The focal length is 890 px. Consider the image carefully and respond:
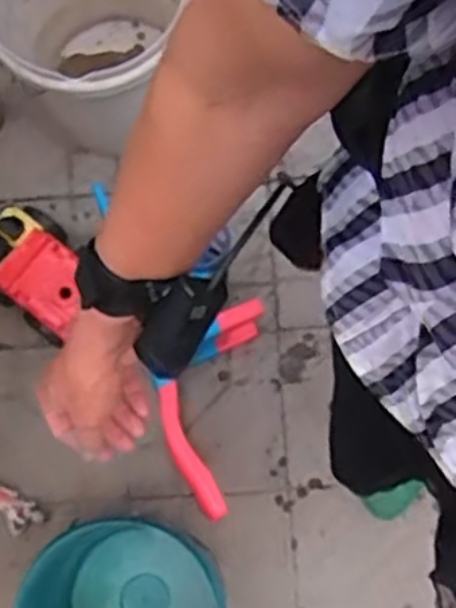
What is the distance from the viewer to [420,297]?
0.416 m

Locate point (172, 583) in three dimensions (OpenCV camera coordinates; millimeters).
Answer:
(-81, 412, 1306)

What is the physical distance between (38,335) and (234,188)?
96.4 cm

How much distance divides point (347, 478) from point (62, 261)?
1.908ft

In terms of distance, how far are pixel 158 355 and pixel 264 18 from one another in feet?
0.869

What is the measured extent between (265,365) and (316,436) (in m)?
0.133

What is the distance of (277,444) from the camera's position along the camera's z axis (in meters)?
1.340

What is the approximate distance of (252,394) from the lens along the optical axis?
1.354m

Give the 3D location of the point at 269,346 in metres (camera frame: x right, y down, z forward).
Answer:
(0.064, 0.065, 1.364)

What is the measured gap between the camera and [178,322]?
0.549m

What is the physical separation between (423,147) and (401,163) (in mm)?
25

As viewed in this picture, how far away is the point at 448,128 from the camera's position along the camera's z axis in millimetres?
389

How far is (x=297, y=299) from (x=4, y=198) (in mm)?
489

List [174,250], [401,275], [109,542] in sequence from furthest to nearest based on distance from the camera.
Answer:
[109,542] > [174,250] > [401,275]

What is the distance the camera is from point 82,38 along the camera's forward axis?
1461mm

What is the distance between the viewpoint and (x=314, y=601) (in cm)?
129.1

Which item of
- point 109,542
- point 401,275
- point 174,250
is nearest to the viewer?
point 401,275

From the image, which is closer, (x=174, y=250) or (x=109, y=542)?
(x=174, y=250)

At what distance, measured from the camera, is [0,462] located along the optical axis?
53.08 inches

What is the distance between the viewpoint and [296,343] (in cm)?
136.7

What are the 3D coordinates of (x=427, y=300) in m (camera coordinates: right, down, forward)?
(0.092, -0.001, 0.410)

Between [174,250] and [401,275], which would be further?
[174,250]
